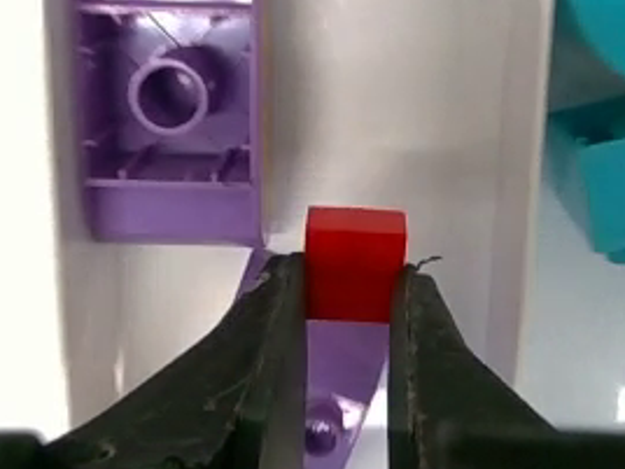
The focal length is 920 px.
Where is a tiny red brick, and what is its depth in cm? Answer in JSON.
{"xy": [355, 246], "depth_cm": 14.3}
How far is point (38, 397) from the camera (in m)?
0.197
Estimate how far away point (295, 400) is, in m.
0.114
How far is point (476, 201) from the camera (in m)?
0.185
